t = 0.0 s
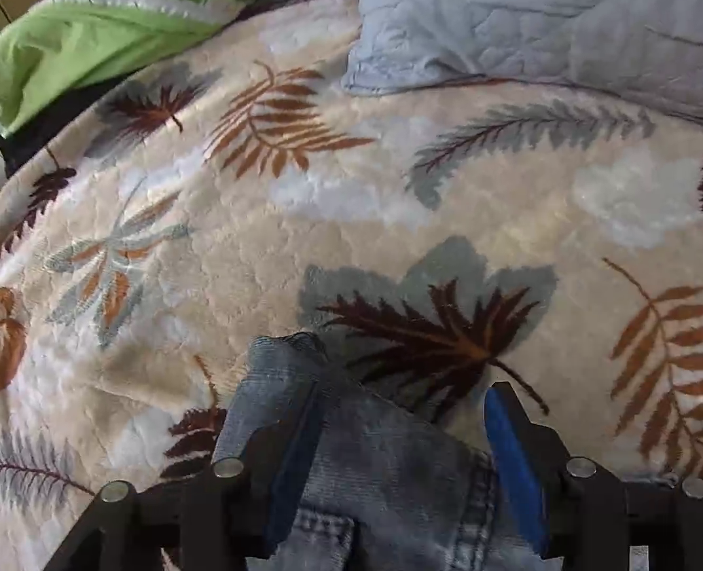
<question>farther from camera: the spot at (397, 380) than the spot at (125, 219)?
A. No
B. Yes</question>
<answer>A.</answer>
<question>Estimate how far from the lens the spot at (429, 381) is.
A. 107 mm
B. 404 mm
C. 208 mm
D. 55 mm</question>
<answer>C.</answer>
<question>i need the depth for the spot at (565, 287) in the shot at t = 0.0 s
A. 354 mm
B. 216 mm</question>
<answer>B.</answer>
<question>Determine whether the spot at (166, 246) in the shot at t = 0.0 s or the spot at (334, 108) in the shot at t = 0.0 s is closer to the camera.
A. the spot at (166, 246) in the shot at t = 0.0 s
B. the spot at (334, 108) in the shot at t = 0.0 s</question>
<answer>A.</answer>
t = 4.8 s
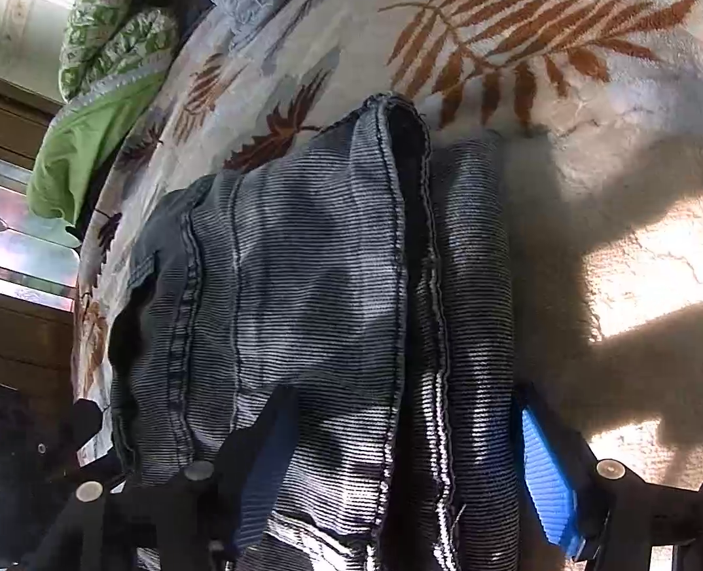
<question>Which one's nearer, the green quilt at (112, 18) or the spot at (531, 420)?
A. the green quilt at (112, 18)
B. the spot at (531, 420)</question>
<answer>B.</answer>
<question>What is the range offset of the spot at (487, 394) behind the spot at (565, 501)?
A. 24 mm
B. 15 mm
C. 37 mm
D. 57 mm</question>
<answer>C.</answer>
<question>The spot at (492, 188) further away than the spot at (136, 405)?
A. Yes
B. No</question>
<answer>B.</answer>
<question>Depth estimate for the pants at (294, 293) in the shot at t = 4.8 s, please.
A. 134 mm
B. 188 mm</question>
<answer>A.</answer>
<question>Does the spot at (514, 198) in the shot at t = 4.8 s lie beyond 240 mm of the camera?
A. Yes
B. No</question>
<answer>B.</answer>
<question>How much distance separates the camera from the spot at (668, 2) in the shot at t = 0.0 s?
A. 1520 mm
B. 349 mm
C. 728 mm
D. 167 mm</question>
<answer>D.</answer>
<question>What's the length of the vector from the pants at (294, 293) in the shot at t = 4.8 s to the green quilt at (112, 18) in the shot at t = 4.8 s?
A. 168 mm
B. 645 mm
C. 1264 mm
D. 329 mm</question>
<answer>B.</answer>
